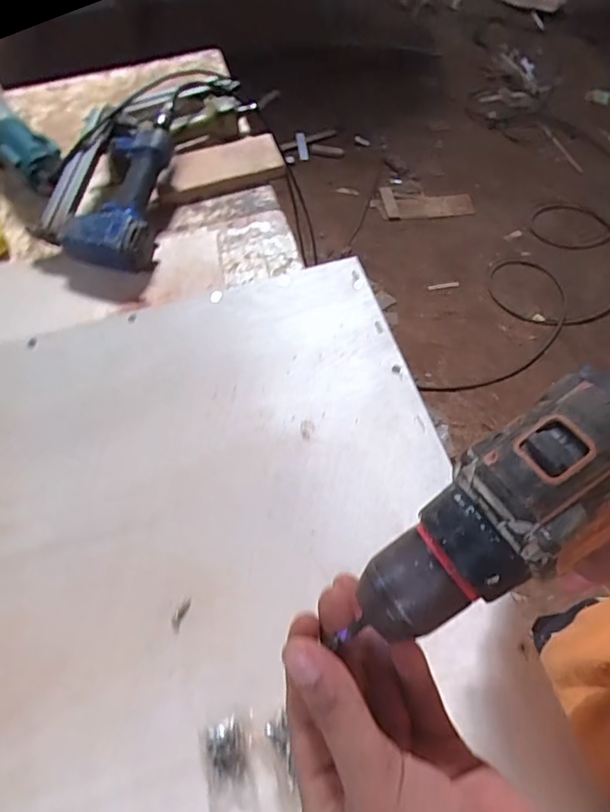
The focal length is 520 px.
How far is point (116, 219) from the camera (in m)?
0.645
